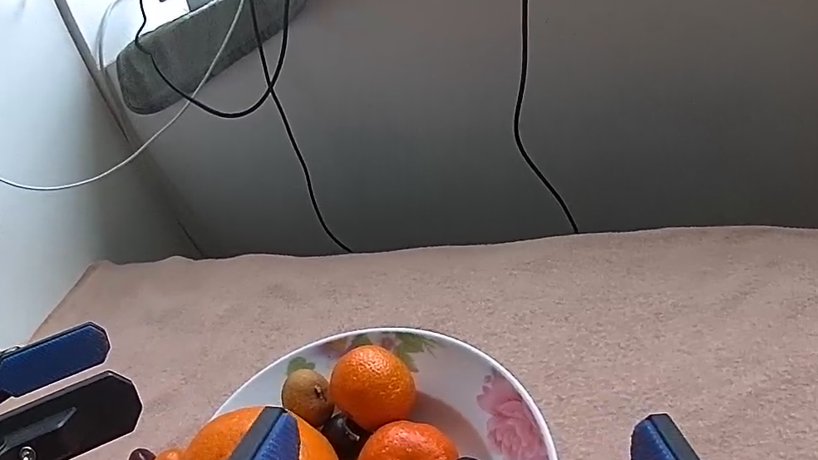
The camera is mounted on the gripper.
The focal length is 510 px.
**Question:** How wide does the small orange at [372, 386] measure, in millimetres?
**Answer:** 36 millimetres.

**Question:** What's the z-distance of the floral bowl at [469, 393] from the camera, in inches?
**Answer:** 8 inches.

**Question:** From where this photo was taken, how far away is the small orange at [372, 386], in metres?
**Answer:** 0.20 metres.

